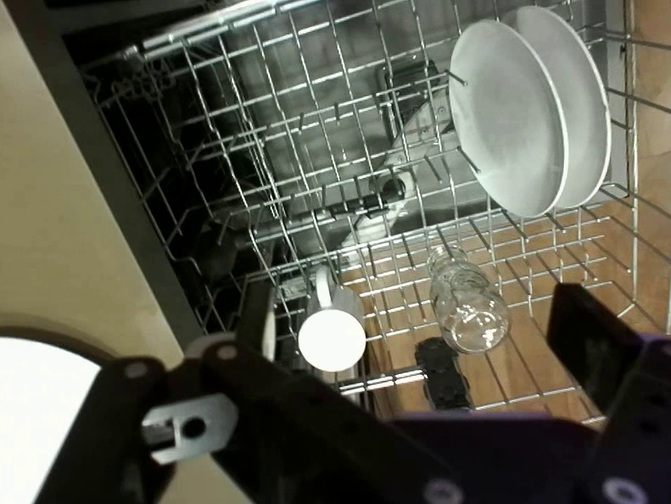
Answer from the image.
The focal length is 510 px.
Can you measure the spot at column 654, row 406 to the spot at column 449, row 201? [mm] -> ~585 mm
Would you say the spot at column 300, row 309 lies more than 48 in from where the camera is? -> No
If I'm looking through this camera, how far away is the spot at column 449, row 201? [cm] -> ~66.3 cm
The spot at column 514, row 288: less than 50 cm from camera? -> No
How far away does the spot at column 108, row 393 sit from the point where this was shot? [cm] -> ~9.8 cm
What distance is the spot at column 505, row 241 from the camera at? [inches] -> ~27.1 in
